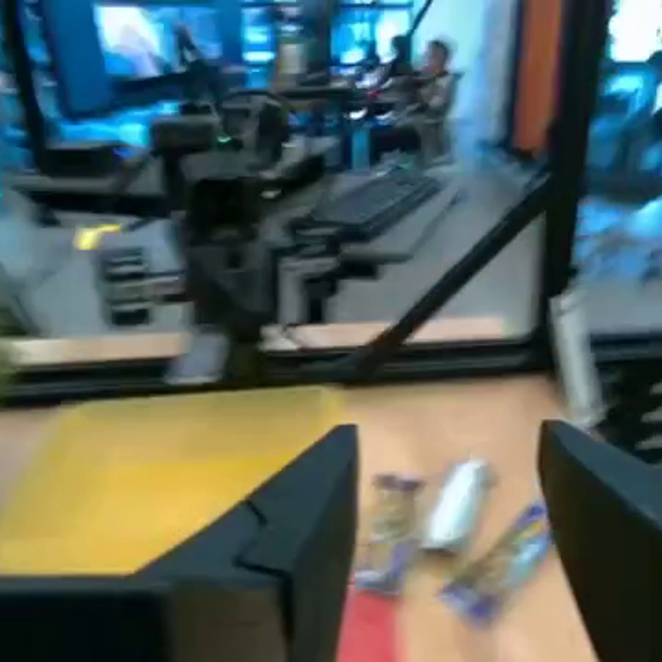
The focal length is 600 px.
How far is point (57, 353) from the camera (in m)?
0.736
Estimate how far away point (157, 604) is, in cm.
3.5
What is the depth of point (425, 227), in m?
1.081
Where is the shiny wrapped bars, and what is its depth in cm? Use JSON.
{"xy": [444, 536], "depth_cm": 47.0}
